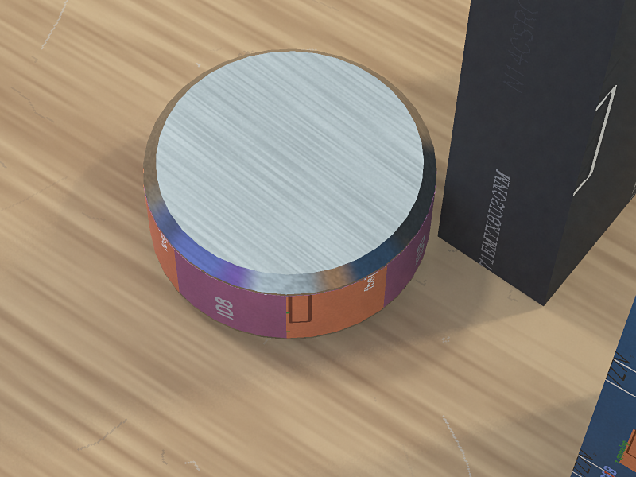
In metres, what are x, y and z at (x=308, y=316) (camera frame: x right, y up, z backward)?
(-0.003, -0.022, -0.470)

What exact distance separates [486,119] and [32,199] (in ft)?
0.495

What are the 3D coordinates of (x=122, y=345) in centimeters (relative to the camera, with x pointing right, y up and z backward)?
(-5.7, -3.1, -48.4)

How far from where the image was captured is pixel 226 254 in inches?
18.11

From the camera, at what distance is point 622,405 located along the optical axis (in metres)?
0.367

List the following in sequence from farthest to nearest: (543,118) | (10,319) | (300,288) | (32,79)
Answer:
1. (32,79)
2. (10,319)
3. (300,288)
4. (543,118)

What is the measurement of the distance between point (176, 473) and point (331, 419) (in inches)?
1.82

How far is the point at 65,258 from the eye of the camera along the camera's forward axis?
49.9cm

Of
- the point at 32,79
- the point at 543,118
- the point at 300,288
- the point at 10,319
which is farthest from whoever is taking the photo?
the point at 32,79

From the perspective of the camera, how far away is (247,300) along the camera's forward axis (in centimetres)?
46.5

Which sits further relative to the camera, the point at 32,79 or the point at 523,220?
the point at 32,79

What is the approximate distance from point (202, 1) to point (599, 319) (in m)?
0.170

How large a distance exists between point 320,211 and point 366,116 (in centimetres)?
3.5

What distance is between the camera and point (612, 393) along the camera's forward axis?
0.365 meters

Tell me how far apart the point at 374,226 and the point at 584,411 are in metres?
0.081

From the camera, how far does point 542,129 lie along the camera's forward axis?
0.427 metres

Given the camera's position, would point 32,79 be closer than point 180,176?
No

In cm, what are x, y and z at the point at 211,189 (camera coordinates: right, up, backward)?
(-3.0, 1.4, -47.1)

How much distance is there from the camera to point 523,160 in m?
0.443

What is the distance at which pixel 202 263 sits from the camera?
462 millimetres

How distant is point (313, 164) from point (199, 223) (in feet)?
0.124

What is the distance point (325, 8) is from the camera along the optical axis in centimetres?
55.0

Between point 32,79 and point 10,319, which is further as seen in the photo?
point 32,79
